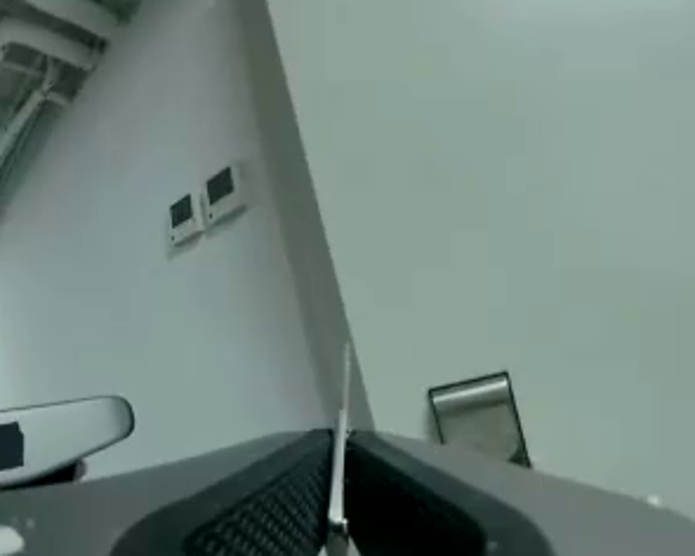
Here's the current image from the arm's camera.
> the camera and the lock plate at 477,418 less than 10 centimetres apart?
Nope
> Check if the spot at pixel 462,20 is closer to camera than the spot at pixel 307,356.
Yep
> Give the depth of the spot at pixel 305,229 relative to the camera. Measure in centimeters. No need to be exact.
49 centimetres
> quick q: the spot at pixel 651,342 under 40 centimetres from the cam?
Yep
> Hey, which is nearer the camera, the spot at pixel 552,22 or the spot at pixel 45,135?
The spot at pixel 552,22
> How far from the spot at pixel 462,20 is the lock plate at 477,418? Measure in centimeters. No need to be exact.
39 centimetres
